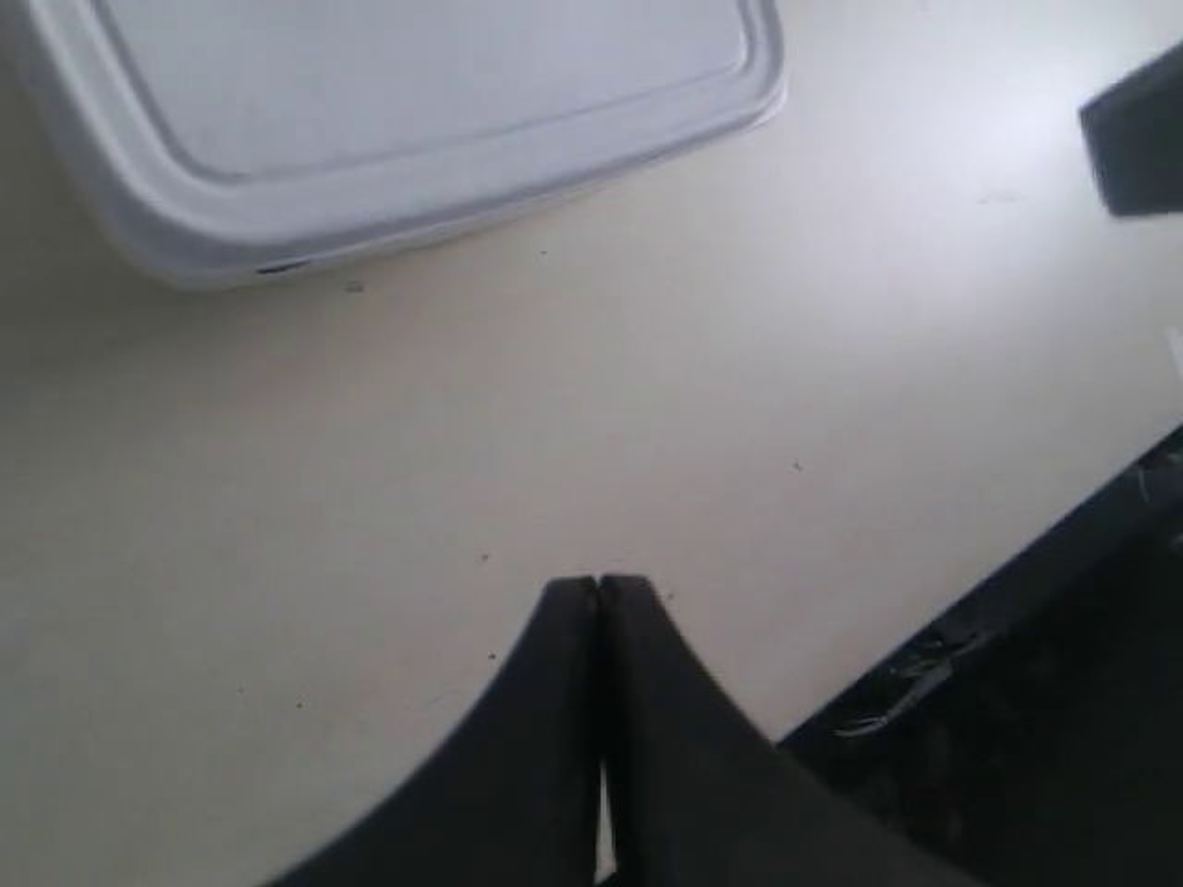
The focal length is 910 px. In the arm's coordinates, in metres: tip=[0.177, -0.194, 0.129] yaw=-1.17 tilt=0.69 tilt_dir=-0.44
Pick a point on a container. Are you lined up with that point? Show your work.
Container: at (426, 111)
Spot straight below the gripper: (314, 559)
Gap right in the image: about 0.008 m
Gap up in the image: about 0.104 m
Image right, in the arm's axes = (cos(yaw), sin(yaw)) = (cos(-1.17), sin(-1.17)) = (0.390, -0.921)
Image up, in the arm's axes = (-sin(yaw), cos(yaw)) = (0.921, 0.390)
Move = gap right * image right + gap up * image up = 0.008 * (0.390, -0.921) + 0.104 * (0.921, 0.390) = (0.099, 0.033) m
Goal = tip + move = (0.177, -0.194) + (0.099, 0.033) = (0.276, -0.161) m
Distance to move = sqrt(0.099^2 + 0.033^2) = 0.104 m
Lined up (within 0.02 m)? 0.104 >= 0.02, so no
